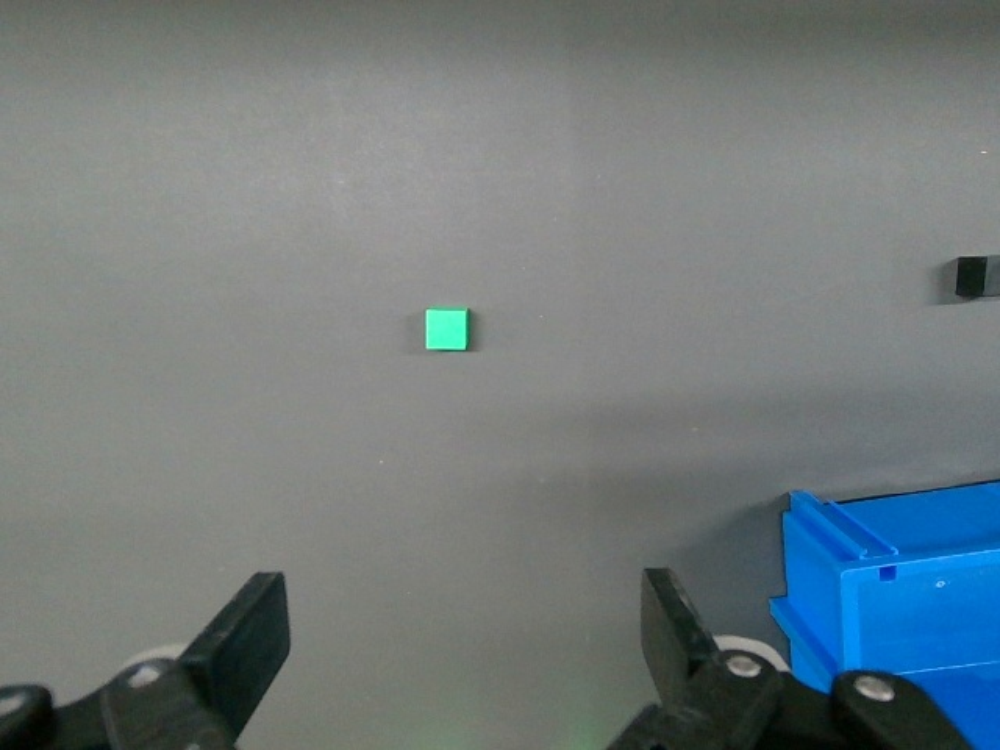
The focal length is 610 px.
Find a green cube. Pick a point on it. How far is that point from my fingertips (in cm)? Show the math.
Where the fingertips would meet: at (466, 610), depth ~ 16.4 cm
Green cube: at (449, 328), depth ~ 54.8 cm
Forward = object depth - fingertip depth = 54.8 - 16.4 = 38.4 cm
Right of the fingertips ~ -4.0 cm
Down from the fingertips ~ -11.0 cm
Distance = sqrt(forward**2 + right**2 + down**2) = sqrt(38.4**2 + (-4.0)**2 + (-11.0)**2) = 40.1 cm
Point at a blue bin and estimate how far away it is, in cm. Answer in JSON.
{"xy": [875, 600], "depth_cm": 61.9}
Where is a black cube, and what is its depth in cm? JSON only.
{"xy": [972, 277], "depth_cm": 54.0}
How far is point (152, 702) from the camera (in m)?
0.098
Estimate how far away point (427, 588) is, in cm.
62.5
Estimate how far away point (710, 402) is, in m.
0.583
